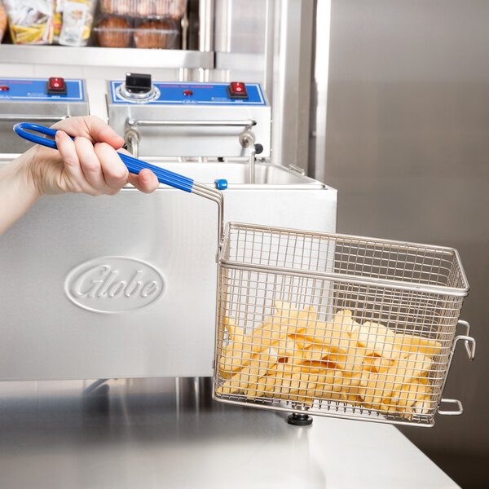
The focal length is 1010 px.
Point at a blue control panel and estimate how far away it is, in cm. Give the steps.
Pixel: (195, 94)
Edges: (112, 93), (263, 96)
Apparent size = sqrt((263 - 112)**2 + (96 - 93)**2) = 151 px
True size ~ 19.5 cm
Distance from the camera = focal length * true size / apparent size = 1010 * 19.5 / 151 = 130.4 cm
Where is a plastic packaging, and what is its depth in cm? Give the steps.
Pixel: (138, 33)
Edges: (94, 30), (179, 35)
Apparent size = sqrt((179 - 94)**2 + (35 - 30)**2) = 85 px
True size ~ 17.1 cm
Distance from the camera = focal length * true size / apparent size = 1010 * 17.1 / 85 = 203.2 cm
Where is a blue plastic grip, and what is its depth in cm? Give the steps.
Pixel: (125, 158)
Edges: (14, 125), (191, 184)
Apparent size = sqrt((191 - 14)**2 + (184 - 125)**2) = 187 px
True size ~ 14.8 cm
Distance from the camera = focal length * true size / apparent size = 1010 * 14.8 / 187 = 79.9 cm
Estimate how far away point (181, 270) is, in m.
0.957
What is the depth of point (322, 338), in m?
0.809
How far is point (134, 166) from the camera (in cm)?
80.0
